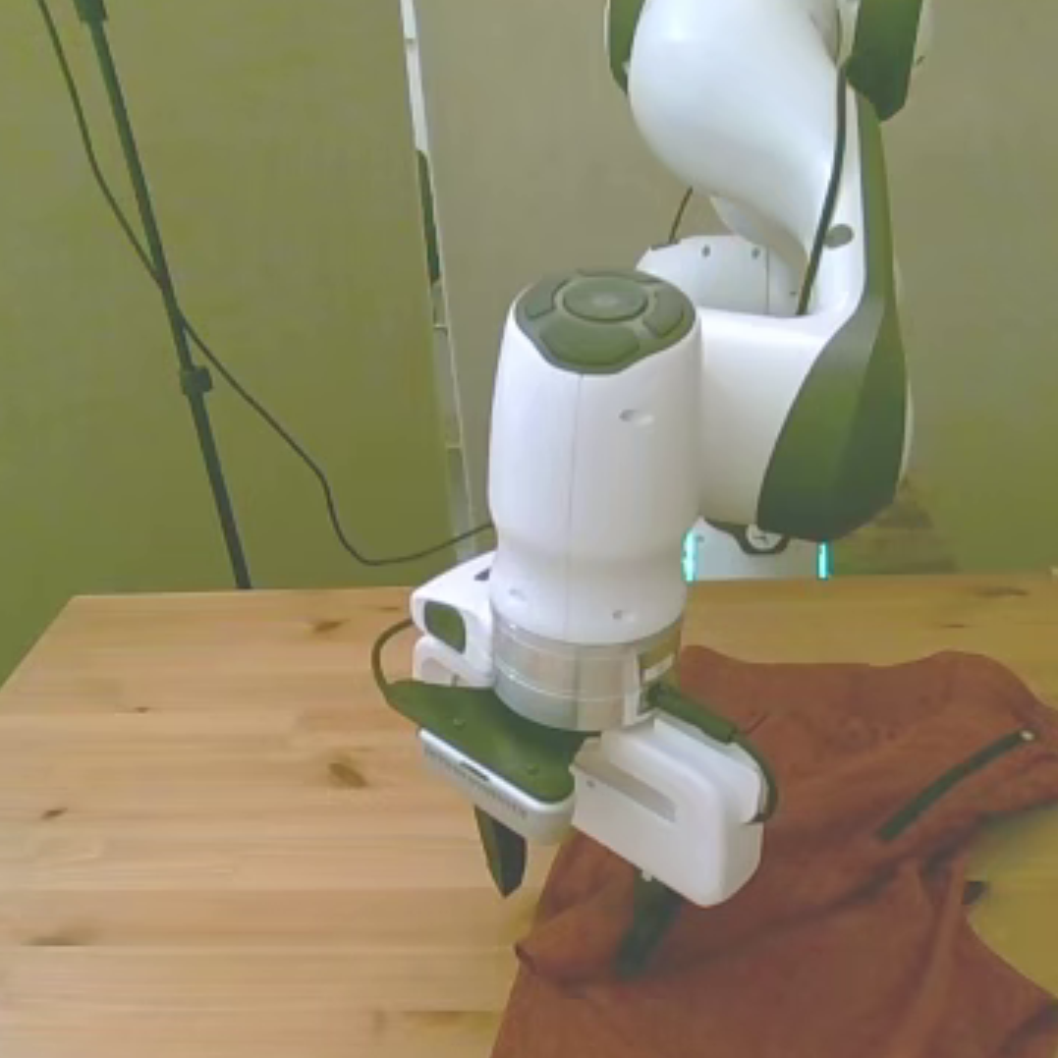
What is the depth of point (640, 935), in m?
0.591
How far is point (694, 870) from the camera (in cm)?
51.6
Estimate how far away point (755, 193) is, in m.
0.622
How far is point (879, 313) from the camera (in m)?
0.519
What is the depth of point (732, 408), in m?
0.498
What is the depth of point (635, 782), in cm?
52.3
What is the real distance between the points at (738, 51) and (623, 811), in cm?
38.3
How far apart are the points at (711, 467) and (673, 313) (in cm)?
9.2
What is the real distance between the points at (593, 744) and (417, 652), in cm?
11.4
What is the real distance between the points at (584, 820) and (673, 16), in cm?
41.2
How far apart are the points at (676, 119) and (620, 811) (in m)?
0.366
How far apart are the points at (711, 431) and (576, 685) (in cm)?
12.4
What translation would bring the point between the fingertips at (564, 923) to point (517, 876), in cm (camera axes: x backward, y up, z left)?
-1.9, 2.3, 2.7
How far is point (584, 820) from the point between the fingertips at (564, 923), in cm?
11.0
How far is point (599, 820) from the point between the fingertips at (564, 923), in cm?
11.8
